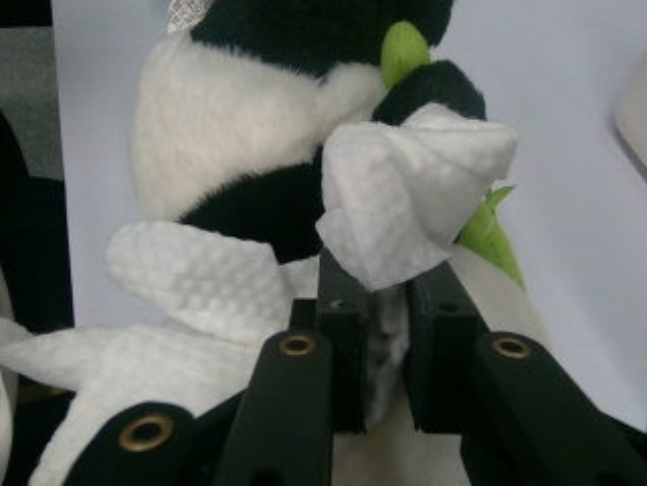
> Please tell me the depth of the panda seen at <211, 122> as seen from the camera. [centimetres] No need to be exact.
13 cm.
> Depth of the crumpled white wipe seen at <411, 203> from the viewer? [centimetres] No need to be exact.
8 cm.
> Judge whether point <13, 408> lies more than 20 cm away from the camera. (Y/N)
Y.
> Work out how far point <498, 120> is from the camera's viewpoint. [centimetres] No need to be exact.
30 cm.
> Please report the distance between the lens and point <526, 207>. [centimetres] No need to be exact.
26 cm.
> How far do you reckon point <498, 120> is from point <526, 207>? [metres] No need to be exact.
0.07 m.
